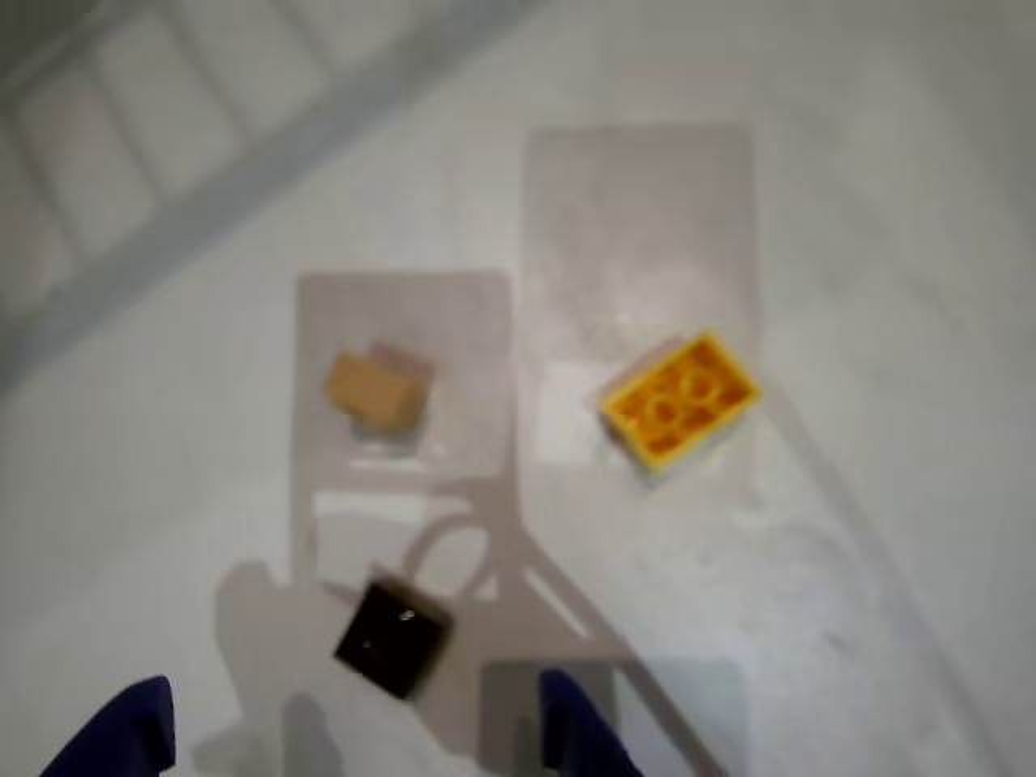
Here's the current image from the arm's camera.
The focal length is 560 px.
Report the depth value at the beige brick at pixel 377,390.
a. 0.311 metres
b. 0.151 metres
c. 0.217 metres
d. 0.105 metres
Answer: d.
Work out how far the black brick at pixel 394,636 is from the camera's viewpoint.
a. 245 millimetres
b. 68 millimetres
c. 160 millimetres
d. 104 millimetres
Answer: d.
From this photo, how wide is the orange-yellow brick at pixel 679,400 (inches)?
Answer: 0.6 inches
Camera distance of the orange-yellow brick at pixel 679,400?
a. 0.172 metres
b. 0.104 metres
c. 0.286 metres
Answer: b.
